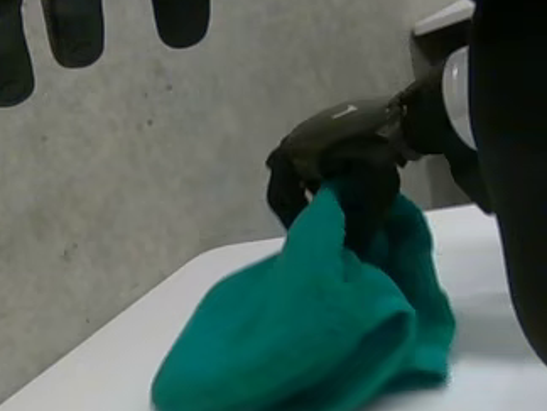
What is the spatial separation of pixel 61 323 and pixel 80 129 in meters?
0.258

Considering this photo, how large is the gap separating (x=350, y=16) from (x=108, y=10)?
71.2 centimetres

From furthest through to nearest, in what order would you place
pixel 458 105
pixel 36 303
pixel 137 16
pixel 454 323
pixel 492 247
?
pixel 137 16 > pixel 36 303 > pixel 492 247 > pixel 454 323 > pixel 458 105

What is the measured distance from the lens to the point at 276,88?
4.111 feet

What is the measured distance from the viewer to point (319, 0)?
1428mm

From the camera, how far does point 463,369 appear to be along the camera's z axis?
46.9 cm

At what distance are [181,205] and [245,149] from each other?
7.71 inches

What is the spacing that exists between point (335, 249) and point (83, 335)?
474mm

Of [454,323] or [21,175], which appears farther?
[21,175]

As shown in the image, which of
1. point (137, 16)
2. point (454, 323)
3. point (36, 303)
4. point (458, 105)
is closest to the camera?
point (458, 105)

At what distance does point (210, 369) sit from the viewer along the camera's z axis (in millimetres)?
495

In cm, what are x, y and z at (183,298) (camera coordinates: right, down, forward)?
(-11.5, 11.8, 83.1)

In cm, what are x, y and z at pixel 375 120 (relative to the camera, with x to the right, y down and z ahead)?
(6.8, -5.6, 47.2)

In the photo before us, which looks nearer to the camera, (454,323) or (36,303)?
(454,323)

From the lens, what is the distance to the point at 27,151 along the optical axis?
0.798 metres

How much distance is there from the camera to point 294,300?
46.4cm

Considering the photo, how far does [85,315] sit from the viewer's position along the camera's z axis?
82.5cm

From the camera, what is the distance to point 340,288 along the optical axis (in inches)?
17.86

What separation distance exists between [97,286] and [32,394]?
0.186 m

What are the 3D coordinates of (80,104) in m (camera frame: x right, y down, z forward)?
(-0.257, -0.134, 0.877)

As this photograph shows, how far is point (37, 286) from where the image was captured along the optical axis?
0.776 metres

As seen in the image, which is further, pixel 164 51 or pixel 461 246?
pixel 164 51

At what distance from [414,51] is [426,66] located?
7.5 centimetres
